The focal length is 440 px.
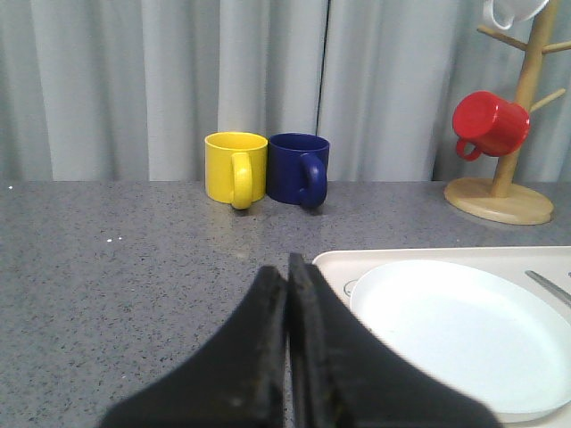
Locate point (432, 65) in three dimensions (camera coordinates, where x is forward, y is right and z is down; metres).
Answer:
(0.650, 0.215, -0.190)

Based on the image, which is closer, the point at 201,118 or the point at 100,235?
the point at 100,235

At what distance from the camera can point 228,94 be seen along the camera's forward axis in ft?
2.117

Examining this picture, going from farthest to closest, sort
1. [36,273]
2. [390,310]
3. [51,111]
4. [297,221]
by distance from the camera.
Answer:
[51,111] → [297,221] → [36,273] → [390,310]

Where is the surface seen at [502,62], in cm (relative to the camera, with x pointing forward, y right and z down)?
(67.5, 33.1, -20.1)

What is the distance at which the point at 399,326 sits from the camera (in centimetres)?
38.8

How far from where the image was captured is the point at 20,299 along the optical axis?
1.314ft

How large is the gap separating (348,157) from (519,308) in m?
0.368

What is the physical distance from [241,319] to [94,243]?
0.459m

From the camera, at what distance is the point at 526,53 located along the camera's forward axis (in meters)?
0.576

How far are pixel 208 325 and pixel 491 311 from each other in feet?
0.854

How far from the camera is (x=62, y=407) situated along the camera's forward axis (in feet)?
0.977

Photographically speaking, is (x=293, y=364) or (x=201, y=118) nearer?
(x=293, y=364)

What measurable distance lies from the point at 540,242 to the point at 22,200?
67.5 cm

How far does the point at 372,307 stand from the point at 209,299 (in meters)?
0.153

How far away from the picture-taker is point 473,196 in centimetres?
65.1

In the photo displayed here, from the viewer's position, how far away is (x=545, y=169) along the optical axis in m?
0.760

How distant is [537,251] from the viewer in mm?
513

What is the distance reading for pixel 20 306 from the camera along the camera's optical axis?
39.1 cm

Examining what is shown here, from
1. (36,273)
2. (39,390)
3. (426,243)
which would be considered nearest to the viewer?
(39,390)

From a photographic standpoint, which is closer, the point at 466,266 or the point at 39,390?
the point at 39,390

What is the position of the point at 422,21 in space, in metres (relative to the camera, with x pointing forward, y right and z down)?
(0.630, 0.194, -0.246)

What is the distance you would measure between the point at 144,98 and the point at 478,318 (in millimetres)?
526
